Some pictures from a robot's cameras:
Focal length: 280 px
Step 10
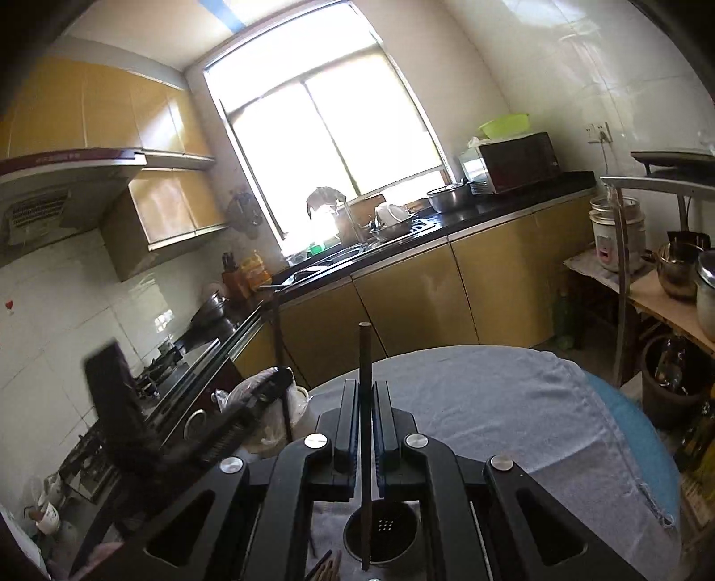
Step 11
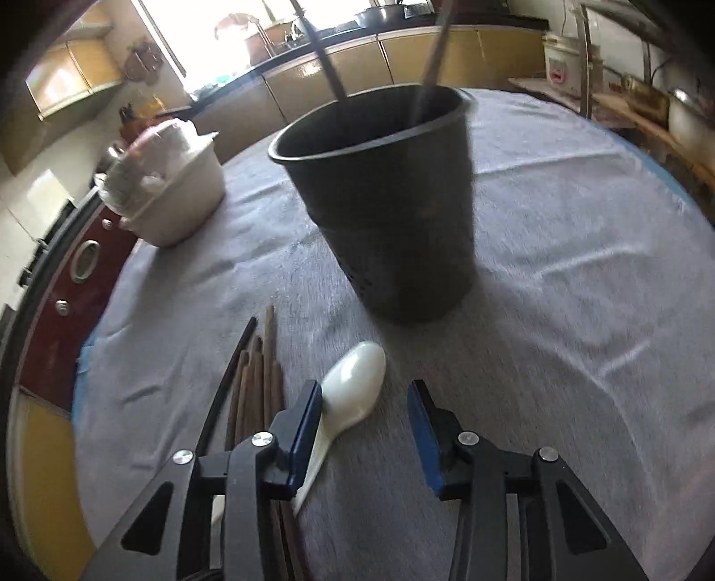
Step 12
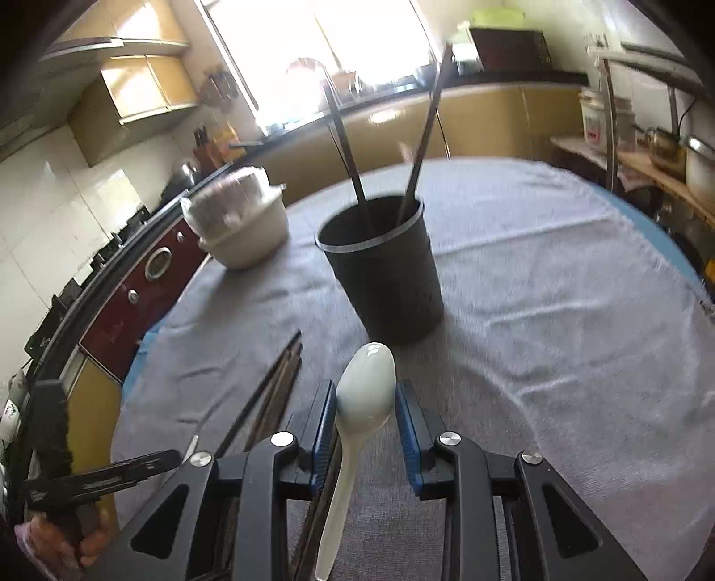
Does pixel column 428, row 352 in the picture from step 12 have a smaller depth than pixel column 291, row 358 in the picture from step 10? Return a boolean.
true
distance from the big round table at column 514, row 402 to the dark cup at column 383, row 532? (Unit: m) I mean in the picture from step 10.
~0.29 m
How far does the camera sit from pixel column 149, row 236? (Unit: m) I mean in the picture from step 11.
~0.28 m
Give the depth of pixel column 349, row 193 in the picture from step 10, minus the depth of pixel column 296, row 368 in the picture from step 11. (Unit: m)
1.39 m
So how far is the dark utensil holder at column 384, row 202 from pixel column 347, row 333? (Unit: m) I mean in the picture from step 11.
~0.09 m
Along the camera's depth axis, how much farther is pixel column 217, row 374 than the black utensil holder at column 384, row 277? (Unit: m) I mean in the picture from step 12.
~0.11 m
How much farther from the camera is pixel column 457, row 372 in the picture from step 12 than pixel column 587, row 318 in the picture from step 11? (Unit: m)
0.08 m
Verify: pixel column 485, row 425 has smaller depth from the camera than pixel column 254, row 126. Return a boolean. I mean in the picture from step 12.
true
